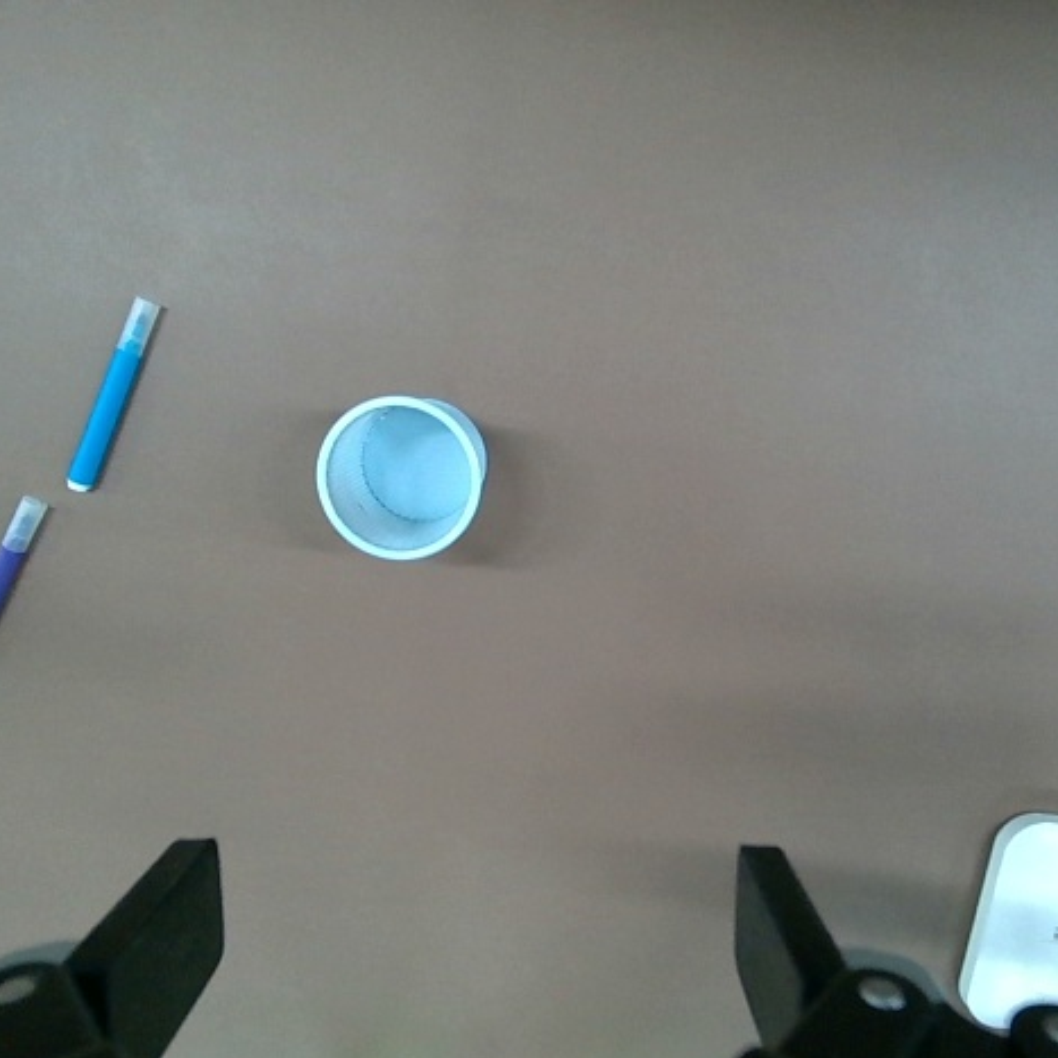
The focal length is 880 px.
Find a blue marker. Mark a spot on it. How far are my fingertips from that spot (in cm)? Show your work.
Where the fingertips would meet: at (489, 866), depth ≈ 16.4 cm
Blue marker: at (125, 361), depth ≈ 55.5 cm
Forward = object depth - fingertip depth = 55.5 - 16.4 = 39.1 cm
Right of the fingertips ≈ -25.8 cm
Down from the fingertips ≈ -17.8 cm
Straight-line distance = √(forward² + right² + down²) = √(39.1² + (-25.8)² + (-17.8)²) = 50.1 cm
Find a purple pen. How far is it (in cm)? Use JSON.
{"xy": [1, 578], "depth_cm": 58.0}
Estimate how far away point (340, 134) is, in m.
0.534
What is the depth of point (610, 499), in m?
0.582
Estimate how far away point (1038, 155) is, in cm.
53.9
